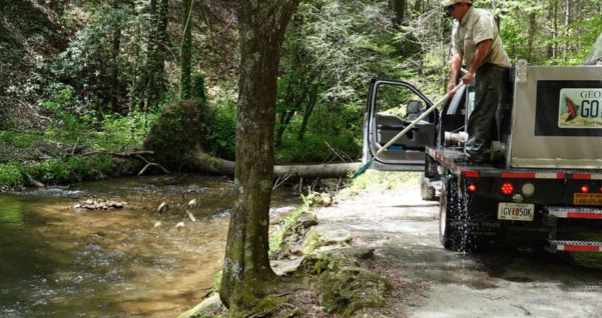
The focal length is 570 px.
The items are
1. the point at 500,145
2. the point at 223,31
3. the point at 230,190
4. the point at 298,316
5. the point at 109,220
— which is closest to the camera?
the point at 298,316

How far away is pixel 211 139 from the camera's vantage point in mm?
18764

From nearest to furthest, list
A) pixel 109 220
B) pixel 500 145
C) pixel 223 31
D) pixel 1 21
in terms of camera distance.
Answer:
pixel 500 145 → pixel 109 220 → pixel 1 21 → pixel 223 31

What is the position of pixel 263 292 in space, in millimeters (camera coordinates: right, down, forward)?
(-312, 1135, 4934)

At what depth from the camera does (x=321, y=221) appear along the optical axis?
829 centimetres

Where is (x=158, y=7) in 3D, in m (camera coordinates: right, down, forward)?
(-5.13, -5.48, 20.93)

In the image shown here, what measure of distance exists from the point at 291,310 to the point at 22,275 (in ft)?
15.3

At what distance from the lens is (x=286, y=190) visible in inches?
585

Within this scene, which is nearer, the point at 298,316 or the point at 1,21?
the point at 298,316

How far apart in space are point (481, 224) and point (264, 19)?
10.4 ft

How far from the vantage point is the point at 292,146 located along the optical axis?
19.9m

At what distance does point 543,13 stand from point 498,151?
13.8 m

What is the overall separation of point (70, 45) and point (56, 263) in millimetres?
14619

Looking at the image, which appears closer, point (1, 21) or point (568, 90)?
point (568, 90)

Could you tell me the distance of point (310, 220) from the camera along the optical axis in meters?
8.10

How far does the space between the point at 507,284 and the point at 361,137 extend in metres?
14.4

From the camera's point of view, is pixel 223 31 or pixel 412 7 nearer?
pixel 412 7

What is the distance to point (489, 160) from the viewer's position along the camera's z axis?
5944 mm

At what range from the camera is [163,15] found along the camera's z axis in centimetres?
2125

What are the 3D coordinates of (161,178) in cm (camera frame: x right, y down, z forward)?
(-381, 53, 1600)

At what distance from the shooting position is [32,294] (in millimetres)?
7050

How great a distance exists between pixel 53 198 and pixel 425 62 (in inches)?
426

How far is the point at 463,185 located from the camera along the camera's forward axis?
552 centimetres
